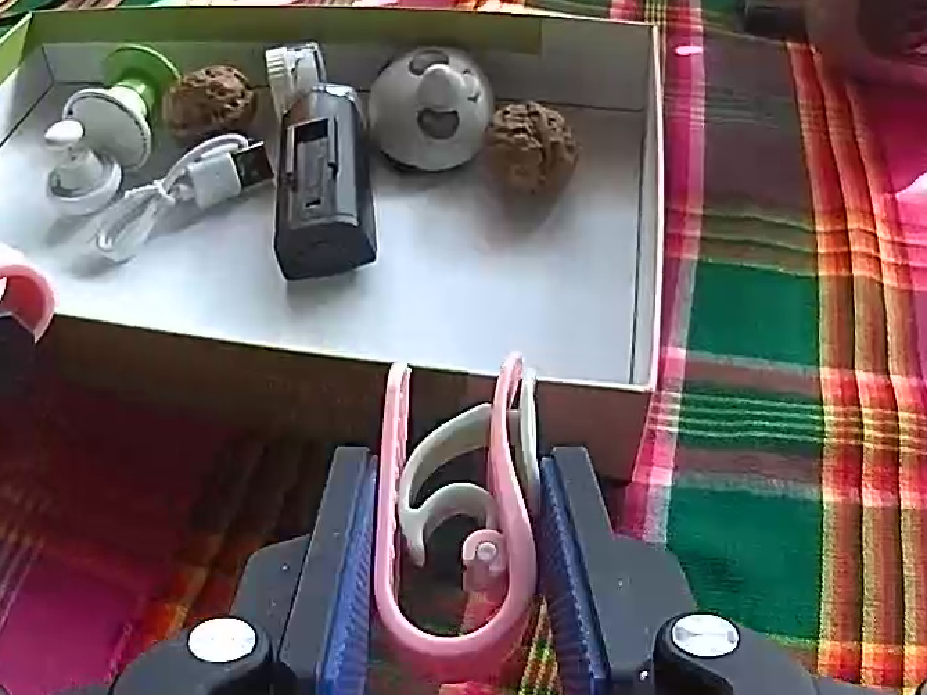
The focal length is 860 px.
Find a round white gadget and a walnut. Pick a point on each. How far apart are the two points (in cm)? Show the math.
Round white gadget: pixel (428, 96), depth ≈ 26.3 cm
Walnut: pixel (528, 153), depth ≈ 24.4 cm
Gap in the image plane ≈ 3.6 cm
Depth gap = 26.3 − 24.4 = 1.9 cm
Distance = √(gap in the image plane² + depth gap²) = √(3.6² + 1.9²) = 4.1 cm
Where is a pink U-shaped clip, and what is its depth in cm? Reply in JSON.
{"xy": [498, 547], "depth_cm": 10.8}
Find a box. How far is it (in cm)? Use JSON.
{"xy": [474, 278], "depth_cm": 23.7}
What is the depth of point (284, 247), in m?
0.229
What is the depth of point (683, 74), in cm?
31.1
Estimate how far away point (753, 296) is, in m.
0.228
